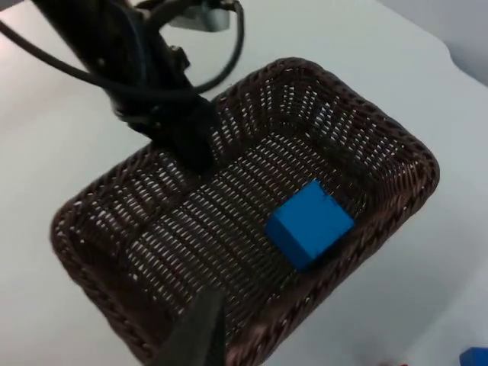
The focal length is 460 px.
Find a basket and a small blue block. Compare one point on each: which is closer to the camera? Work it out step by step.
Basket: pixel (155, 232), depth ≈ 47.8 cm
Small blue block: pixel (310, 220), depth ≈ 42.0 cm
Comparison: 42.0 < 47.8
Closer to the camera: small blue block
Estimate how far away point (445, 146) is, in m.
0.543
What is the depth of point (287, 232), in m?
0.420
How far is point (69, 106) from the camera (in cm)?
58.8
